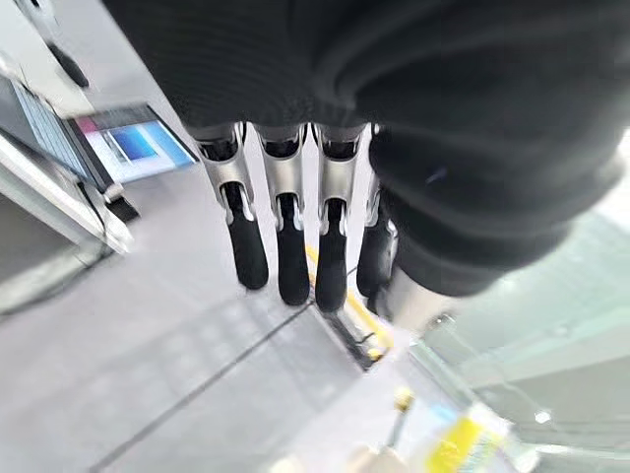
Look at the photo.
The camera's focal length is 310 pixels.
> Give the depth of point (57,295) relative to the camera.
702 millimetres
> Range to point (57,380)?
609 millimetres
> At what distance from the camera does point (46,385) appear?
603 millimetres
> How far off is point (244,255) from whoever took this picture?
139 millimetres
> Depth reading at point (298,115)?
75 millimetres
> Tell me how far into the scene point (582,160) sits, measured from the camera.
49 millimetres
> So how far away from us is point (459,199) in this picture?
65 millimetres
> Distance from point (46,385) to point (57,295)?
202 millimetres
